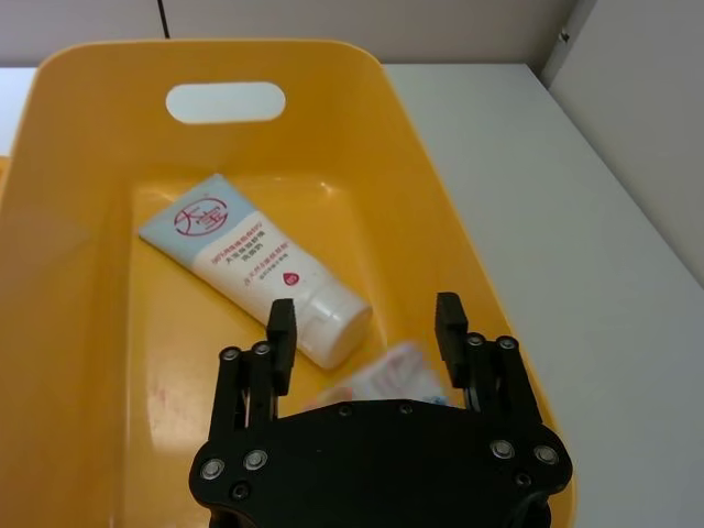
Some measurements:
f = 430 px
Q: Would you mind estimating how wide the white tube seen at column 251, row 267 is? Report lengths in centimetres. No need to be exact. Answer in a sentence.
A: Measured across, the white tube seen at column 251, row 267 comes to 5 cm.
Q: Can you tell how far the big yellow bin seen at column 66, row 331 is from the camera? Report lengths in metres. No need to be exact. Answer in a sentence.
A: The distance from the camera to the big yellow bin seen at column 66, row 331 is 0.21 m.
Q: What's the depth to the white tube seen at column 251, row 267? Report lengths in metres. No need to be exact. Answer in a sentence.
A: From where the picture was taken, the white tube seen at column 251, row 267 is about 0.27 m away.
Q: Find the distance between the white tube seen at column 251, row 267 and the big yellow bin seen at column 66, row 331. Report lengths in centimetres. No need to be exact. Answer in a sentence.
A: A string stretched from the white tube seen at column 251, row 267 to the big yellow bin seen at column 66, row 331 would measure 10 cm.
